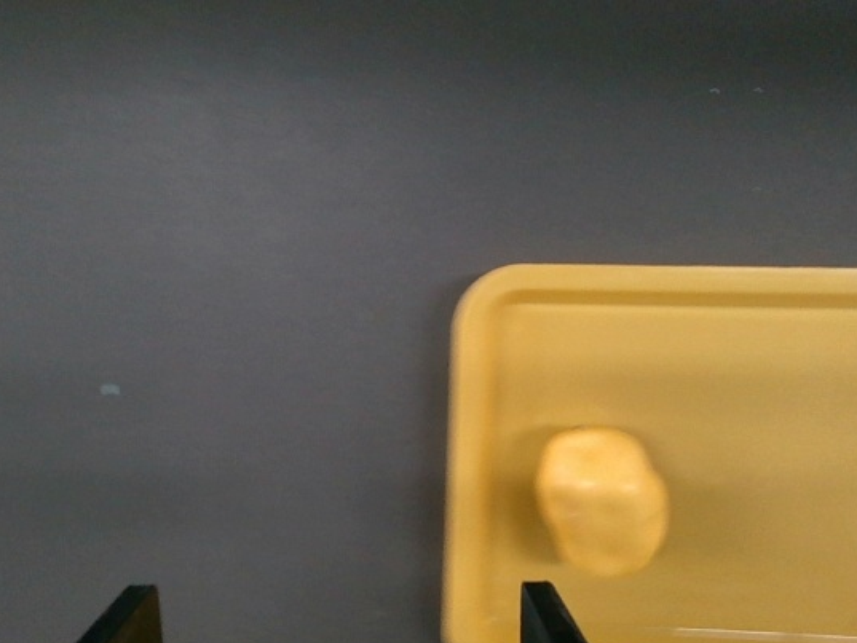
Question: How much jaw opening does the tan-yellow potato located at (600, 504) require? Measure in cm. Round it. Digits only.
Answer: 7

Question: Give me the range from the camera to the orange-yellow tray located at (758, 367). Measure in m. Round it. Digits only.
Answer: 0.37

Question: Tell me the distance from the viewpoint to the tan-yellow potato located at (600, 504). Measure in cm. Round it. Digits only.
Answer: 34

